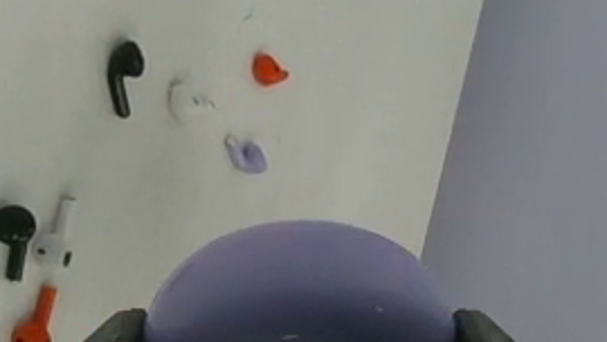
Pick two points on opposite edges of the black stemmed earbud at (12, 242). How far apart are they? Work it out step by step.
Actual size ≈ 3.0 cm
Endpoints: (12, 205), (12, 280)
Apparent size = 280 − 205 = 75 px
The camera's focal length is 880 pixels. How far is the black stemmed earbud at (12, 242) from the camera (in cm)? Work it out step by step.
Depth = focal length × actual size ÷ apparent size = 880 × 3.0 ÷ 75 = 35.2 cm
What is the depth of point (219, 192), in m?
0.462
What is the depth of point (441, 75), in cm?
72.1
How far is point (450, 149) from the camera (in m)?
0.853
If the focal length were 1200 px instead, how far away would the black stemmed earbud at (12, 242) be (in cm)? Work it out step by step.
Depth = focal length × actual size ÷ apparent size = 1200 × 3.0 ÷ 75 = 48.0 cm
